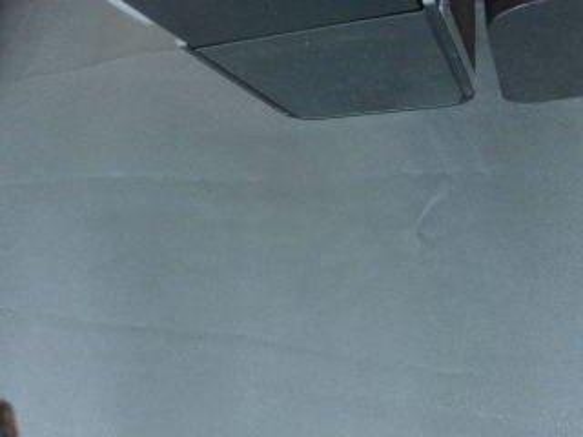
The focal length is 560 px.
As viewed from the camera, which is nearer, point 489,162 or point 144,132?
point 489,162

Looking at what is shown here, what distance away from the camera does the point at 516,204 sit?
40.3cm

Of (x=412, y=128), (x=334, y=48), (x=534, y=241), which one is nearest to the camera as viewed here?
(x=334, y=48)

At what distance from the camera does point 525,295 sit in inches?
15.44

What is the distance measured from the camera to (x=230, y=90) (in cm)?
52.3

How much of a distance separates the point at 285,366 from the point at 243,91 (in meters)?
0.250

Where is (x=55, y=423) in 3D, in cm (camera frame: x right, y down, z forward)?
(-23.2, 19.4, 52.9)

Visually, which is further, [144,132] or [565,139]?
[144,132]

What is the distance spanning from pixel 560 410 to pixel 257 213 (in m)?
0.277

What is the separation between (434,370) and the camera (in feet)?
1.339

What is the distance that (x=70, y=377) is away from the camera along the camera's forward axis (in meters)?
0.534

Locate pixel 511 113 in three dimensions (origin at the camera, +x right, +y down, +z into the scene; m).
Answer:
(0.155, -0.077, 0.415)

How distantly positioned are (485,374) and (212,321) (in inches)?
9.04

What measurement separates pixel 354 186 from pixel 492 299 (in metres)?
0.138

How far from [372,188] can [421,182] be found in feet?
0.132

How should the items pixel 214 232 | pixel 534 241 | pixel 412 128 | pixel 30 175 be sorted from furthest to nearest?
pixel 30 175
pixel 214 232
pixel 412 128
pixel 534 241

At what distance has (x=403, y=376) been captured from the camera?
417 mm

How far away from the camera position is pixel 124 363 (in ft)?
1.681

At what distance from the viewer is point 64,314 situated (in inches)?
21.72

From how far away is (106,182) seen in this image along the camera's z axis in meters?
0.558

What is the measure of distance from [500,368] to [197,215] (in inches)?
11.21

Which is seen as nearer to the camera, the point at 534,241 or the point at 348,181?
the point at 534,241

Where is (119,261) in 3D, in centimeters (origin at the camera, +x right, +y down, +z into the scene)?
(-17.3, 4.2, 53.4)
